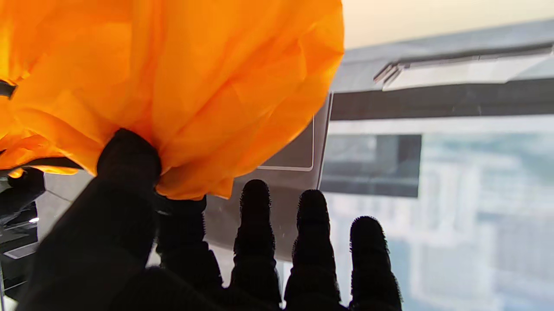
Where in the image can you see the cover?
(186,86)

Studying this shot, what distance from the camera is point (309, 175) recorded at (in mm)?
483

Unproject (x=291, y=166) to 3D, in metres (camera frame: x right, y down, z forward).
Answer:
(0.052, 0.012, 0.505)

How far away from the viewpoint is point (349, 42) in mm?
420

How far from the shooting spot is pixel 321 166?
47.3 centimetres

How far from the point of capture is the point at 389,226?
0.437 meters

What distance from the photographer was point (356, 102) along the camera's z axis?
45.5 cm

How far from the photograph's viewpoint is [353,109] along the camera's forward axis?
0.458m

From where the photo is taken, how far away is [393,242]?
1.429ft

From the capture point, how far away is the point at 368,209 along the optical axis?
1.491ft
